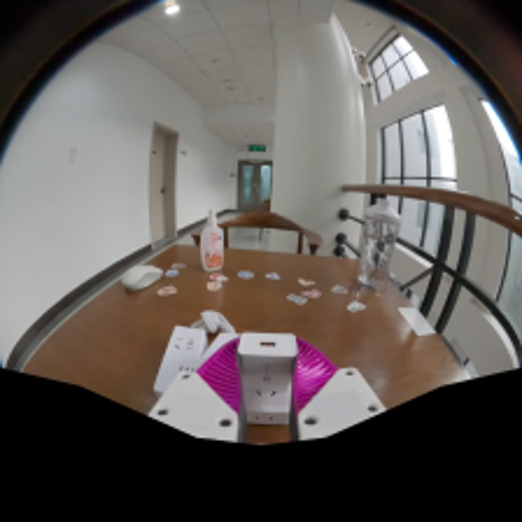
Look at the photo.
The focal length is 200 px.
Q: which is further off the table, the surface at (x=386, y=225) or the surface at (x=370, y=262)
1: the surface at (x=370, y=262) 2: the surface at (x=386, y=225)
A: 2
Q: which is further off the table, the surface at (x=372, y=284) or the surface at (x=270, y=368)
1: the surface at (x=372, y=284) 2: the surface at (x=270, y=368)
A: 2
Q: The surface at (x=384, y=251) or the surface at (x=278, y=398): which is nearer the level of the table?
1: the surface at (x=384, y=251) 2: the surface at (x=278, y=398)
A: 2
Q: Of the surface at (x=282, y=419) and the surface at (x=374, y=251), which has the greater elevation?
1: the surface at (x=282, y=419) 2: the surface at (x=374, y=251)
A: 2
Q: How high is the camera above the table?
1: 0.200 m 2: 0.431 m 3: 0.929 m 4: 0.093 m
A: 1
